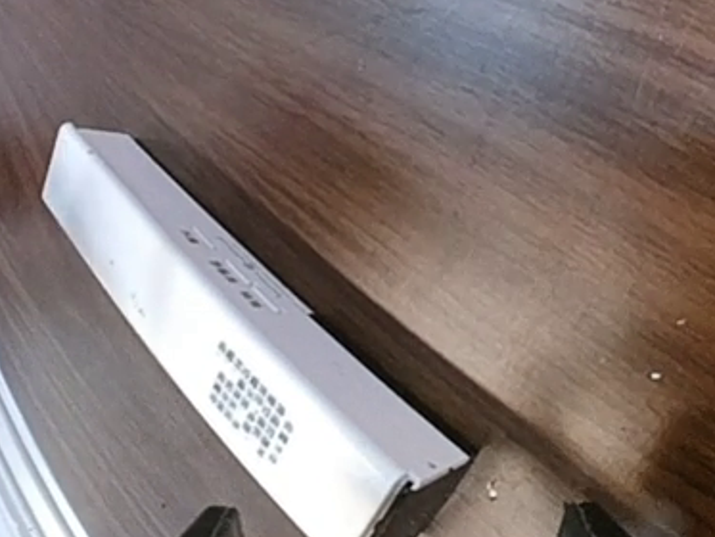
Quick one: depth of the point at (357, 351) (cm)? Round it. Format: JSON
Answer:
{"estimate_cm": 15}
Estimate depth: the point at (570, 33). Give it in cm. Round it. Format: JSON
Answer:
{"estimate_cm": 11}
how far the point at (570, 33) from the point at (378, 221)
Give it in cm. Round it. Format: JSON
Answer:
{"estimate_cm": 6}
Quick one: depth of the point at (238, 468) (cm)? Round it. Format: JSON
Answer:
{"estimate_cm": 18}
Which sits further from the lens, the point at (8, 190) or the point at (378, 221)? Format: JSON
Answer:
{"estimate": "point at (8, 190)"}
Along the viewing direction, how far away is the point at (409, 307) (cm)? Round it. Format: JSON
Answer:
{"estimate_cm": 14}
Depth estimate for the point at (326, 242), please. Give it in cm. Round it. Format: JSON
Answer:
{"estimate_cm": 15}
